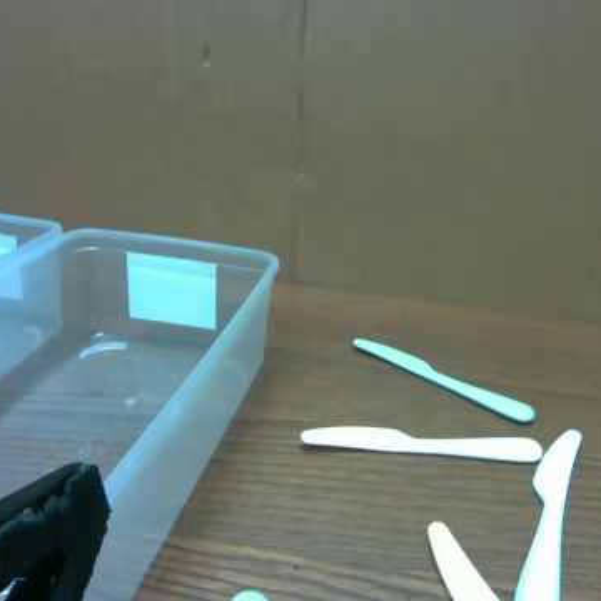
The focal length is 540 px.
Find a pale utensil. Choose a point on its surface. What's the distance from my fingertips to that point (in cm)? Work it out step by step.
Where the fingertips would meet: at (351, 497), depth ≈ 9.5 cm
Pale utensil: at (348, 436), depth ≈ 39.8 cm
Forward = object depth - fingertip depth = 39.8 - 9.5 = 30.3 cm
Right of the fingertips ≈ -0.3 cm
Down from the fingertips ≈ 6.7 cm
Straight-line distance = sqrt(forward^2 + right^2 + down^2) = sqrt(30.3^2 + (-0.3)^2 + 6.7^2) = 31.0 cm
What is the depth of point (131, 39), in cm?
55.6
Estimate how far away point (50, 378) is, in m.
0.434
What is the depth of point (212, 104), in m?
0.576
